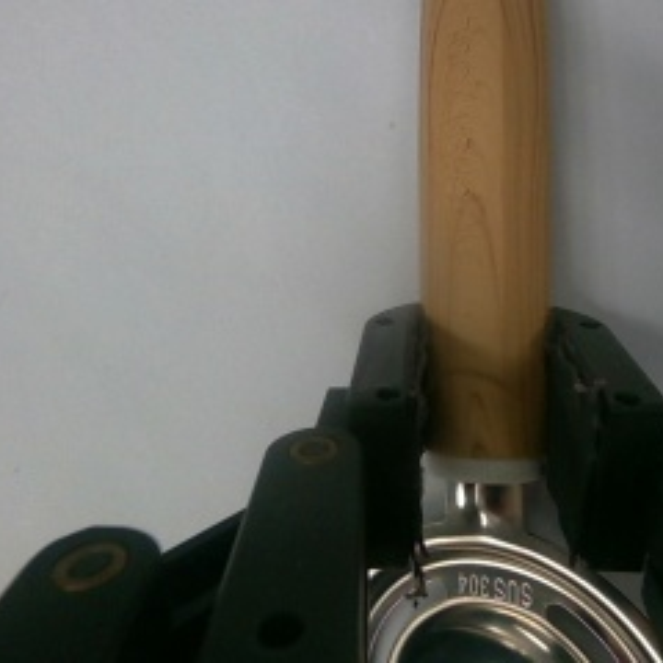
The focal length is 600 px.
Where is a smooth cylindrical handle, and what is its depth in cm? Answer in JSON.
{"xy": [484, 103], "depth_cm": 8.8}
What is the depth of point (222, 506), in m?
0.127
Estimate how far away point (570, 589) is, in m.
0.082
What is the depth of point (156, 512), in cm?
13.1
